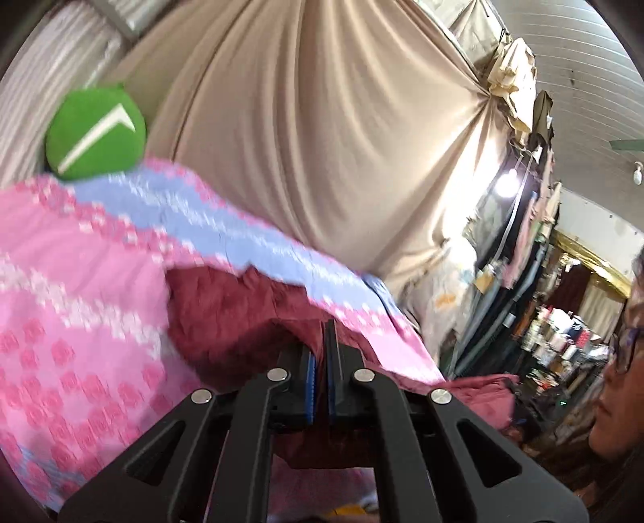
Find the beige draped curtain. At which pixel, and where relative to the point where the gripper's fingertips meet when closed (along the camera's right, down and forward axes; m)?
(322,120), offset (0.004, -0.495, 0.549)

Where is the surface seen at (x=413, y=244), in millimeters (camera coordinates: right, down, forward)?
(429, -106, 1093)

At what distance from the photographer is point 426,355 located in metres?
0.957

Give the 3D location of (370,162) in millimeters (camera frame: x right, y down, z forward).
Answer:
(180, -377, 821)

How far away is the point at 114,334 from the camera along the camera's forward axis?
9.81 inches

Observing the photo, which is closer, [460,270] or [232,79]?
[232,79]

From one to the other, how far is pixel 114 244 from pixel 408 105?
978 millimetres

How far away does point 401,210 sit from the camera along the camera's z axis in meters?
1.015

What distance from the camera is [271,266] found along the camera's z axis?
76.0 cm

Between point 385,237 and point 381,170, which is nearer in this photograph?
point 381,170

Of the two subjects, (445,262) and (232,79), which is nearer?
(232,79)

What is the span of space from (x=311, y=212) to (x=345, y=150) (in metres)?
0.259

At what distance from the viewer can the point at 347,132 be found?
2.377 feet

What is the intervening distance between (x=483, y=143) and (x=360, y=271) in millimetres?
928

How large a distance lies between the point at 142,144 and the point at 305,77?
52.3cm

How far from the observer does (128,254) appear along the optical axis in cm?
39.3

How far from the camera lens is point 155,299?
359 mm

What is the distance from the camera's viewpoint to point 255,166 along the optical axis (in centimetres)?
72.5

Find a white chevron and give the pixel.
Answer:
[96, 134]
